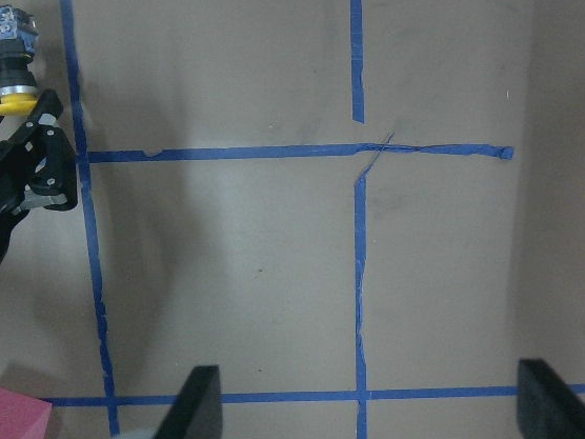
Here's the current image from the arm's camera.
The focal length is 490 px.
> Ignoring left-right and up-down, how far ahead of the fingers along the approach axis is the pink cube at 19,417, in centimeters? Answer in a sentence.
Ignoring sideways offset, the pink cube at 19,417 is ahead of the fingertips along the gripper's pointing direction by 27.4 centimeters.
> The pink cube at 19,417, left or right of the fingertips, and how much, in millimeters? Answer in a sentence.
Relative to the jaws, the side-to-side position of the pink cube at 19,417 is 305 millimeters left.
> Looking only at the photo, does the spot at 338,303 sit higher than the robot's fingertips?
Yes.
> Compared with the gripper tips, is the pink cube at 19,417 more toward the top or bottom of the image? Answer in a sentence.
The pink cube at 19,417 is closer to the bottom edge than the gripper tips.
